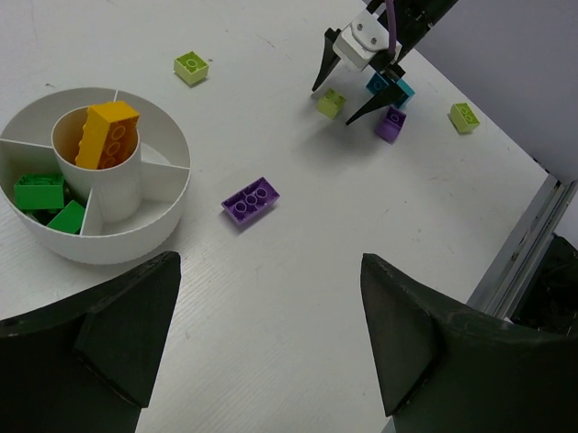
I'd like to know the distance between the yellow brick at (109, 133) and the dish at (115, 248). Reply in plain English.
Roughly 9.3 cm in a straight line.
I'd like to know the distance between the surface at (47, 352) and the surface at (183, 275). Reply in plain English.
Roughly 31.1 cm in a straight line.
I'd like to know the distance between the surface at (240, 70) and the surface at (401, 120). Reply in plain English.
Roughly 25.6 cm in a straight line.
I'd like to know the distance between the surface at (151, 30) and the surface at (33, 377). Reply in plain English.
Roughly 54.4 cm in a straight line.
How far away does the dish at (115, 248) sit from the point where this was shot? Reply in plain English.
About 29.3 cm from the camera.
